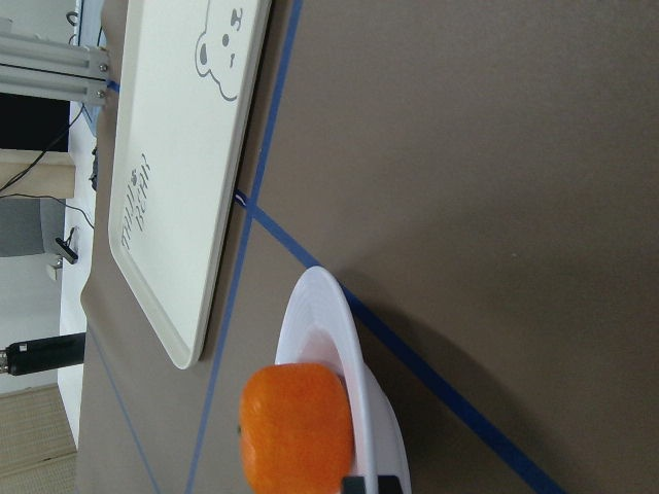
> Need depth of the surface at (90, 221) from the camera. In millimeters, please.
1135 millimeters
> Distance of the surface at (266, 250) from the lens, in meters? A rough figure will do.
0.34 meters
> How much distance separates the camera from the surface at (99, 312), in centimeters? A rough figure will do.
70 centimeters
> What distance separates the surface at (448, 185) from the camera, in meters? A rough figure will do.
0.22 meters
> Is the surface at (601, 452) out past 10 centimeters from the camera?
yes
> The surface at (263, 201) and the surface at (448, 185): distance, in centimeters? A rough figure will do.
16 centimeters
